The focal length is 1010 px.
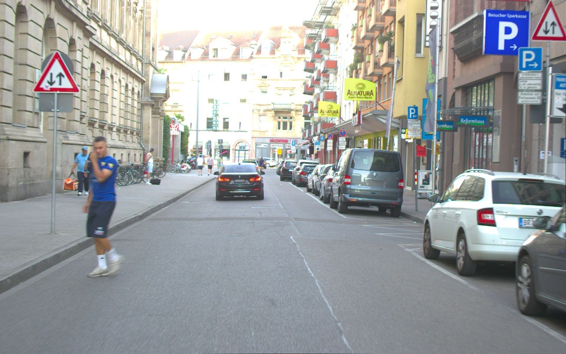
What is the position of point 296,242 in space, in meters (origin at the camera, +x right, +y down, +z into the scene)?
(0.27, 1.22, 18.00)

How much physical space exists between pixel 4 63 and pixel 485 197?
17.8 m

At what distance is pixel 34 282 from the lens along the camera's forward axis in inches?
479

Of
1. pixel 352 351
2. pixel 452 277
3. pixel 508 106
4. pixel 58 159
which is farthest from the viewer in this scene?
pixel 58 159

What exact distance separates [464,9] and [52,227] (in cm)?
2368

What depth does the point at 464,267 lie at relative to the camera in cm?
1431

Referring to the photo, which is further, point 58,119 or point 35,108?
point 58,119

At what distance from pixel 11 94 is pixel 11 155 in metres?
1.68

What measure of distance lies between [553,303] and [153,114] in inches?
2455

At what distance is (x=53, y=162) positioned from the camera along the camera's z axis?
32.3m

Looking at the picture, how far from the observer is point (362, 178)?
2977 cm

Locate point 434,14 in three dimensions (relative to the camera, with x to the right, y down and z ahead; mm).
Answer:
(6647, -6836, 43904)

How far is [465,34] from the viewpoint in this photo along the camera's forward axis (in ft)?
113

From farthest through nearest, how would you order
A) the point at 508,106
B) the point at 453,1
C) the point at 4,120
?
the point at 453,1 > the point at 508,106 > the point at 4,120

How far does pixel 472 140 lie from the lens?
3527 centimetres

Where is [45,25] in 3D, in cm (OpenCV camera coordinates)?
(-740, -461, 3176)

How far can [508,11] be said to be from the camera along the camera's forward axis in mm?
27164

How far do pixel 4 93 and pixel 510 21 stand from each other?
1383cm

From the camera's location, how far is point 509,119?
29470 mm

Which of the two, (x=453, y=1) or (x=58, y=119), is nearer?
(x=58, y=119)

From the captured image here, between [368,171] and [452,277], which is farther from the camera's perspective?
[368,171]

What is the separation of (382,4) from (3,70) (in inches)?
1390

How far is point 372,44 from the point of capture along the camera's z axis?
231ft
